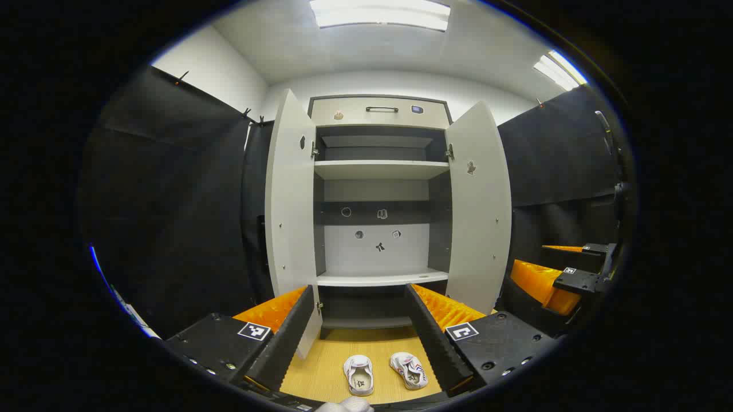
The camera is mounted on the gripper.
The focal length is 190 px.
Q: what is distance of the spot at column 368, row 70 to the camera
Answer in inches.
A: 54.7in
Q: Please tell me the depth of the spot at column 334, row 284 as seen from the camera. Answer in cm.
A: 52.2cm
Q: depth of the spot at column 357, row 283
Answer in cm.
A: 52.4cm
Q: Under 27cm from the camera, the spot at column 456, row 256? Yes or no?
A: No
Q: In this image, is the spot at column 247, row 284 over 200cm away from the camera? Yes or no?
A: No
